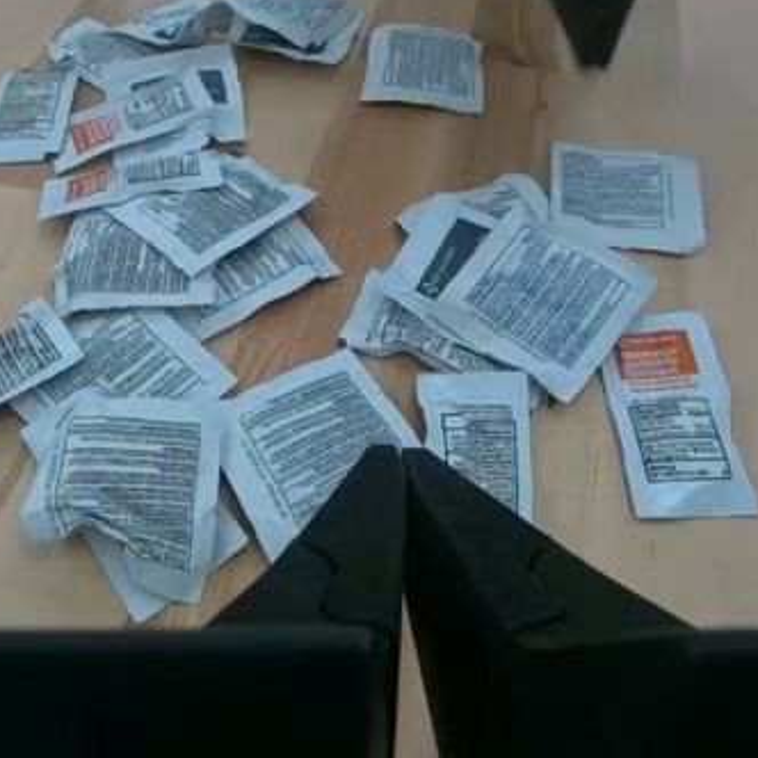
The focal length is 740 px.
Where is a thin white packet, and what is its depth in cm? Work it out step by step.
Position in the image: (619, 188)
Edge pixels: (553, 191), (702, 207)
Apparent size = sqrt((702 - 553)^2 + (207 - 191)^2) = 150 px
Real size: about 5.1 cm
Depth = focal length * real size / apparent size = 740 * 5.1 / 150 = 25.2 cm
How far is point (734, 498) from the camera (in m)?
0.191
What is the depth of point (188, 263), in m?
0.229
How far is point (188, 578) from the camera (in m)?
0.180
